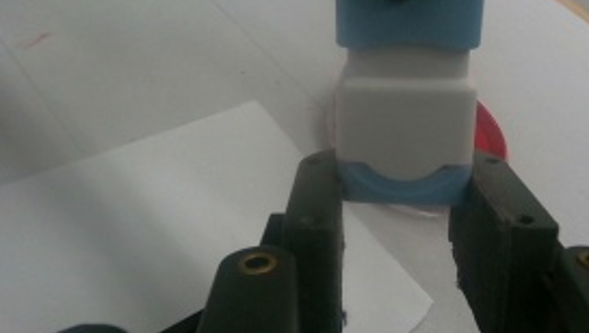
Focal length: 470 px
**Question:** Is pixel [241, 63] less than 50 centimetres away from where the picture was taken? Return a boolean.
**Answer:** true

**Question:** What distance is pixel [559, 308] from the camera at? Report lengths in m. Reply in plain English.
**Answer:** Along the camera's viewing axis, pixel [559, 308] is 0.063 metres out.

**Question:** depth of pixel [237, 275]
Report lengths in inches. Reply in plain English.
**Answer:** The depth of pixel [237, 275] is 2.6 inches.

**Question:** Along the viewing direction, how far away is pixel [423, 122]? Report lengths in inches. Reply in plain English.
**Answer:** From the lens, pixel [423, 122] is about 2.9 inches away.

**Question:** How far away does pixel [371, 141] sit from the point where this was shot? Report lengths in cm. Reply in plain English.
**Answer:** From the lens, pixel [371, 141] is about 7.5 centimetres away.

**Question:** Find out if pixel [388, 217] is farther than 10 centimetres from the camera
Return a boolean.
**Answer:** true

